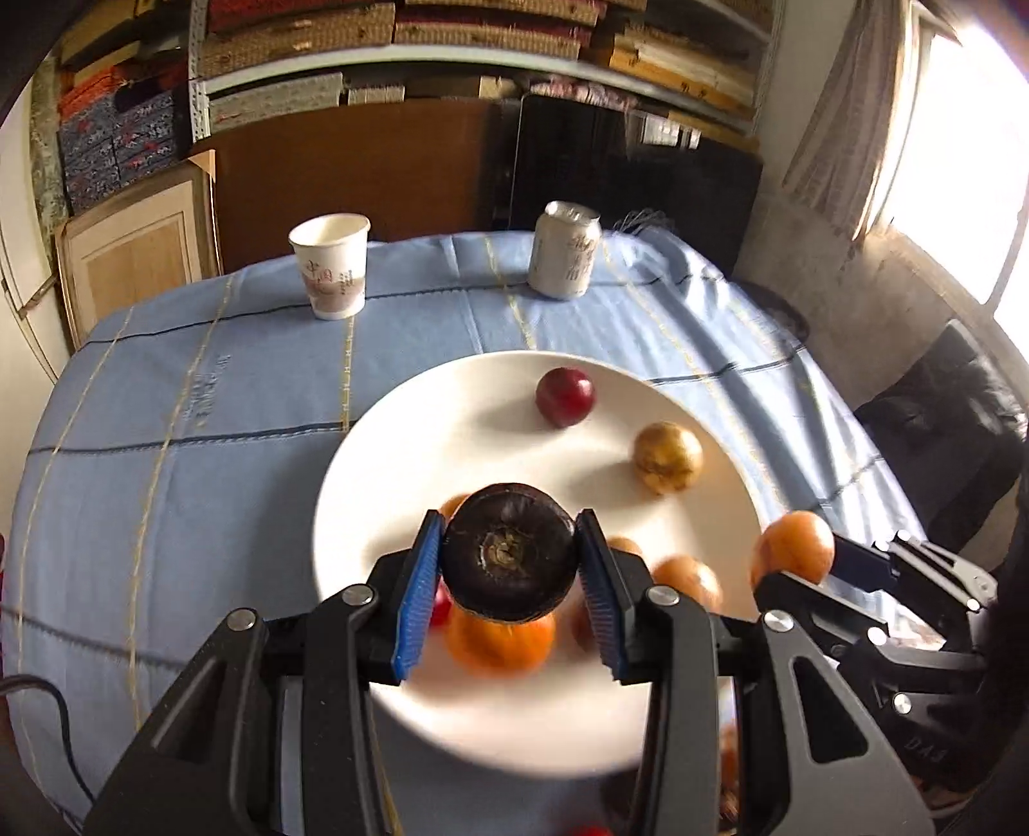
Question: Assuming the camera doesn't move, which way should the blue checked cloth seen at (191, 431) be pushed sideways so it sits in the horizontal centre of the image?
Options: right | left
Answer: right

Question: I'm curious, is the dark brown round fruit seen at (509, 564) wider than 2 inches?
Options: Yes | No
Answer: No

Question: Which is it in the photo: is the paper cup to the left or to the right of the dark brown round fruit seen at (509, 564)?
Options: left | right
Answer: left

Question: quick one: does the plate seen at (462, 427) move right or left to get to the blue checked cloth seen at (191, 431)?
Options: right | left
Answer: left

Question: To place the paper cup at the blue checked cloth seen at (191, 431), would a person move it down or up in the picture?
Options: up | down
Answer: down

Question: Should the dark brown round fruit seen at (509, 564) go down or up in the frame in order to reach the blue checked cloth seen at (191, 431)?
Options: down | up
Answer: up

